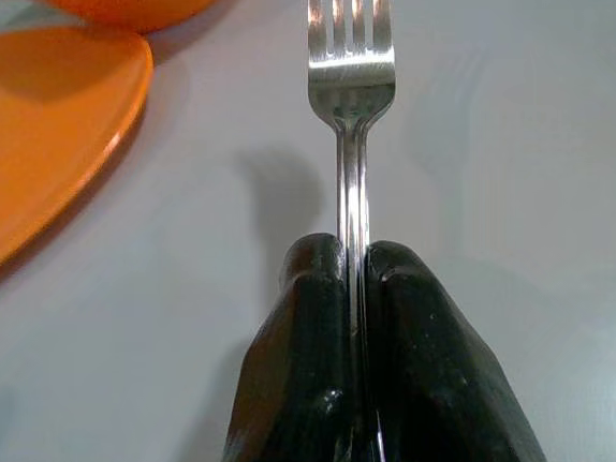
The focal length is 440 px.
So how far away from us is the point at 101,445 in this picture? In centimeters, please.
12.2
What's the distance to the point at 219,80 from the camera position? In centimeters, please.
20.0
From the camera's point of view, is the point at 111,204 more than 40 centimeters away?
No
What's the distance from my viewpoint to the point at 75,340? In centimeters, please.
14.4
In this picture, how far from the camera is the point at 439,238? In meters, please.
0.127
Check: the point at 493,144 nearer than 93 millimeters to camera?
No
